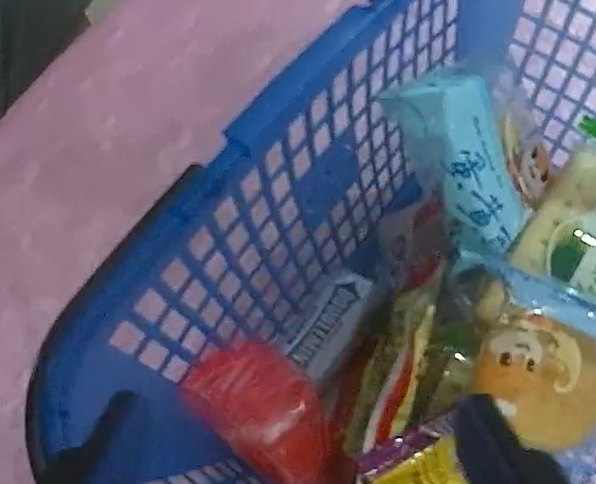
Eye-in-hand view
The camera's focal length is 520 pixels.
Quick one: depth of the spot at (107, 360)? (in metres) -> 0.122 metres or so.
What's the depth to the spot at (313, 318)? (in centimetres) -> It's roughly 21.1 centimetres from the lens.
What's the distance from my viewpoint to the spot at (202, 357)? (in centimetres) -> The camera is 16.8 centimetres from the spot at (202, 357).
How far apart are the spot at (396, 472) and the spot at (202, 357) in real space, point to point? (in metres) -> Estimated: 0.074 metres.
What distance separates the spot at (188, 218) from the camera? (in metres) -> 0.126 metres, roughly.
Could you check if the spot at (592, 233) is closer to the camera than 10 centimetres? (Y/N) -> N
